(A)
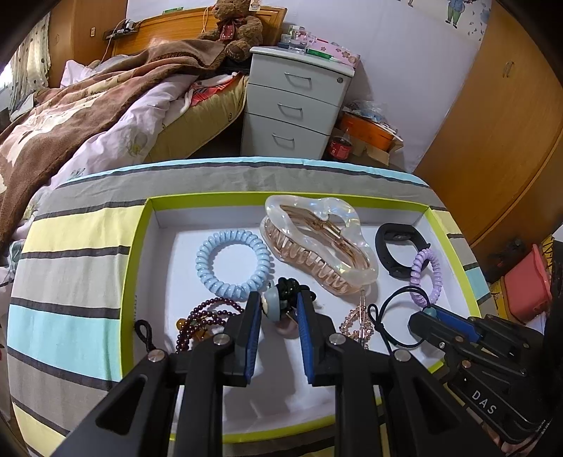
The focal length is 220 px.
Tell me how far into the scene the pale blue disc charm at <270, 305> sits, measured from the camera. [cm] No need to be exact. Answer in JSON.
{"estimate_cm": 11}
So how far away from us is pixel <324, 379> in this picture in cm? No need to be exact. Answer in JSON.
{"estimate_cm": 6}
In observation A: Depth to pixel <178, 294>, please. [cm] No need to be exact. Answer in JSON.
{"estimate_cm": 13}
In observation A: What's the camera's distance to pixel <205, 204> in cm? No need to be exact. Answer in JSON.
{"estimate_cm": 15}
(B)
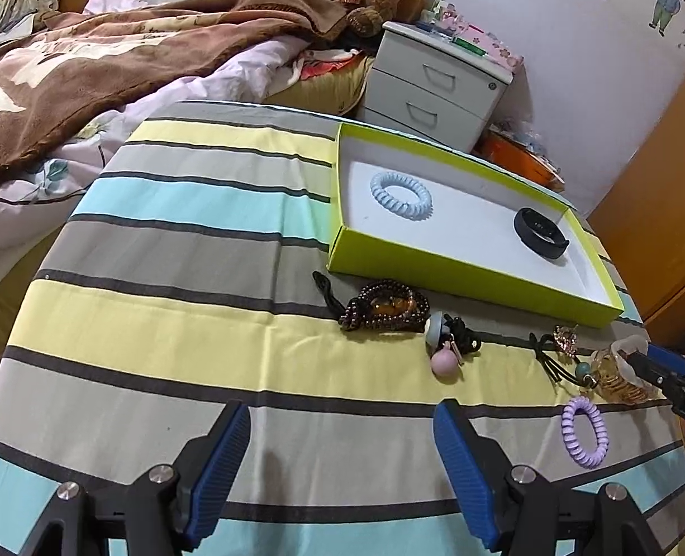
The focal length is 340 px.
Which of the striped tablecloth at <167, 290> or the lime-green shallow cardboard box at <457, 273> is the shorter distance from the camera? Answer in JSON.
{"estimate": "striped tablecloth"}
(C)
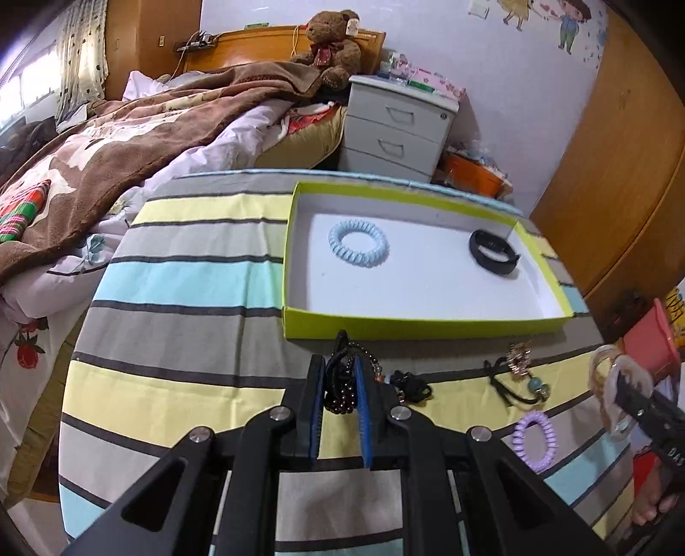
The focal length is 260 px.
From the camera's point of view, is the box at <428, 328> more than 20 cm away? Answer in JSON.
{"estimate": false}
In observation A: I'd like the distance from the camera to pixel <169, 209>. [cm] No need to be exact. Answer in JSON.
{"estimate_cm": 15}
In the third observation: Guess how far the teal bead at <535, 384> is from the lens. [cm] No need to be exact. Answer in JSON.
{"estimate_cm": 16}
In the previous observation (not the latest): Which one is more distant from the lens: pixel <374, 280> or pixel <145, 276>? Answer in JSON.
{"estimate": "pixel <374, 280>"}
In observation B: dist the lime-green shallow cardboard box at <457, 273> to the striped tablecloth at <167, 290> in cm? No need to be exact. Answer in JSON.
{"estimate_cm": 17}
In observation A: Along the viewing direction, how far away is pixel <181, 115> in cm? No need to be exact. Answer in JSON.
{"estimate_cm": 53}
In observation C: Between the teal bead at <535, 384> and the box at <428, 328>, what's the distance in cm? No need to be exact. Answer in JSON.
{"estimate_cm": 12}
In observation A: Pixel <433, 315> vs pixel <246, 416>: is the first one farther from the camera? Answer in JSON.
{"estimate": true}
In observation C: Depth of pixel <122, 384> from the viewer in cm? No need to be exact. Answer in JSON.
{"estimate_cm": 13}
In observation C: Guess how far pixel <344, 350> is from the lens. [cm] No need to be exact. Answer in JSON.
{"estimate_cm": 13}
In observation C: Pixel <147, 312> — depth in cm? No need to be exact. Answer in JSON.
{"estimate_cm": 16}
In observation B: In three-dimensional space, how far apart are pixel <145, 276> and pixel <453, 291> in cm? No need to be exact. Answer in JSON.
{"estimate_cm": 19}
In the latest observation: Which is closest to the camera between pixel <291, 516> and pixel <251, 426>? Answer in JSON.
{"estimate": "pixel <251, 426>"}
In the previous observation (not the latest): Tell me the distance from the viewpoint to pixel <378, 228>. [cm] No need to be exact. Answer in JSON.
{"estimate_cm": 24}
